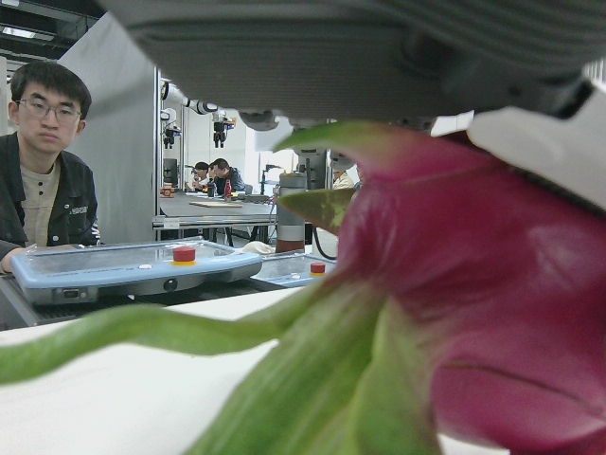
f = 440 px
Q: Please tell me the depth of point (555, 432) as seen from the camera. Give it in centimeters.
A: About 9 cm
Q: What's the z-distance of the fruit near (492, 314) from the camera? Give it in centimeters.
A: About 9 cm
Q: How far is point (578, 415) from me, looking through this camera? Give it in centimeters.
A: About 9 cm
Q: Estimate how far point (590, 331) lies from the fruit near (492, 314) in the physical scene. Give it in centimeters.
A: About 2 cm
